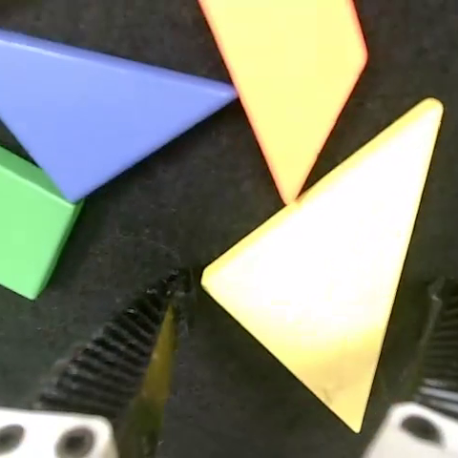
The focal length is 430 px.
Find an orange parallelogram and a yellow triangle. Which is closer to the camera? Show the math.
Orange parallelogram: at (287, 67), depth: about 9.2 cm
Yellow triangle: at (330, 277), depth: about 12.2 cm
Depths: 9.2 < 12.2
Answer: orange parallelogram
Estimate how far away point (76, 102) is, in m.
0.099
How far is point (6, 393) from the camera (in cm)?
15.9
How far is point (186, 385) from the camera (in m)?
0.151
